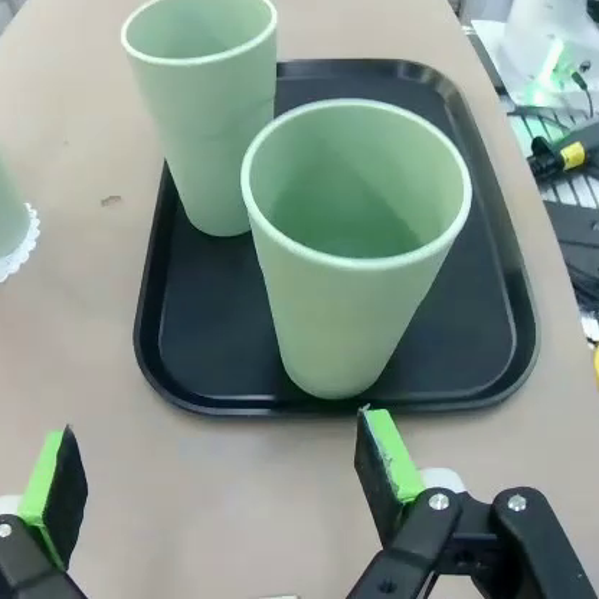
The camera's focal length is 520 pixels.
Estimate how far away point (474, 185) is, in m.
0.380
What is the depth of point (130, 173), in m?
0.431
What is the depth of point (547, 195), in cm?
54.4
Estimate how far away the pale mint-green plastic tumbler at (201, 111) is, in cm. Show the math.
True size: about 7.0 cm
Endpoints: (150, 111), (272, 111)
Size in the image = 272 - 150 = 122 px
Depth = focal length * true size / size in the image = 520 * 7.0 / 122 = 29.8 cm
